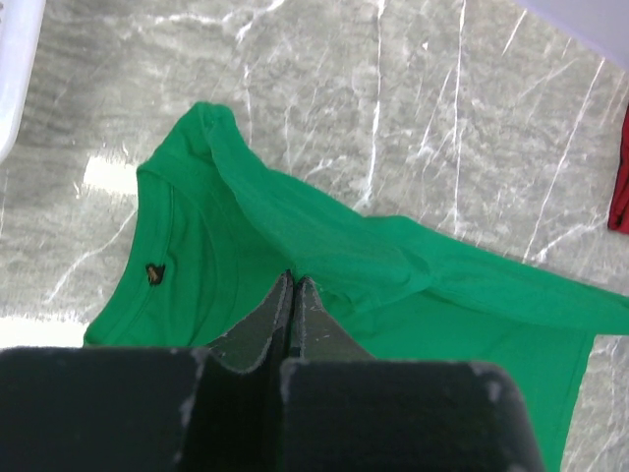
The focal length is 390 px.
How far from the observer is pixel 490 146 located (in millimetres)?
434

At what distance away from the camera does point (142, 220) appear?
0.300 metres

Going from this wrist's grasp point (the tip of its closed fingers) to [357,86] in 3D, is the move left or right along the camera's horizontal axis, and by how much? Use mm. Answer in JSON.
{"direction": "right", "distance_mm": 48}

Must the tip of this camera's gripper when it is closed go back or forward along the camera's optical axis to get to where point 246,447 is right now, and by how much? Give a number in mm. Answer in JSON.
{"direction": "back", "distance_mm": 92}

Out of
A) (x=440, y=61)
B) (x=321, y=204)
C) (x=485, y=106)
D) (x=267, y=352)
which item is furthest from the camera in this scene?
(x=485, y=106)

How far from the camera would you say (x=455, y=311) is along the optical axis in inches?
16.74

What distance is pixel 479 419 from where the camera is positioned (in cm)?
3.0

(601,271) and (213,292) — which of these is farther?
(601,271)

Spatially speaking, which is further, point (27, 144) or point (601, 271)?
point (601, 271)

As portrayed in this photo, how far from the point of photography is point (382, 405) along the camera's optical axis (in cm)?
3.1

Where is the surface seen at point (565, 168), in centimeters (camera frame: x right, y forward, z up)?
(32.1, 48.5, 8.9)

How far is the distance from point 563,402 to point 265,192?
0.497 m

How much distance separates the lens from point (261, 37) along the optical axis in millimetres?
327

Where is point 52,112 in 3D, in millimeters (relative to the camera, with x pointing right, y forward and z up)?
(-187, 274, 91)

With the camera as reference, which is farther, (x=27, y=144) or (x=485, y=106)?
(x=485, y=106)

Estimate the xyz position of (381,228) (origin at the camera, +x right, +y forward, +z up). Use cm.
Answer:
(6.6, 37.2, 1.0)

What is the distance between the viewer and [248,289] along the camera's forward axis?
1.104 feet

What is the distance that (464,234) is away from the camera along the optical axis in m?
0.428

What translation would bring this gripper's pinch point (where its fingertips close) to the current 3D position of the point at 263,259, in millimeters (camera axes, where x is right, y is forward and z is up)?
(-37, 190, 0)

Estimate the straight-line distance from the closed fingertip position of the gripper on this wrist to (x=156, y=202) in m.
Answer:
0.198

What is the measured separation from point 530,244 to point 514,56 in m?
0.222

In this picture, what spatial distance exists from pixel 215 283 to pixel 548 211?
0.414 metres

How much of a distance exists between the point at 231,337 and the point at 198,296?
247 millimetres

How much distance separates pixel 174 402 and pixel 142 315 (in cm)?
30.4

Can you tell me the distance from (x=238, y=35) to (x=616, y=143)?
20.49 inches

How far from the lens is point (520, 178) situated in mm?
455

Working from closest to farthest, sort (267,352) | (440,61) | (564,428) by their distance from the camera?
(267,352), (440,61), (564,428)
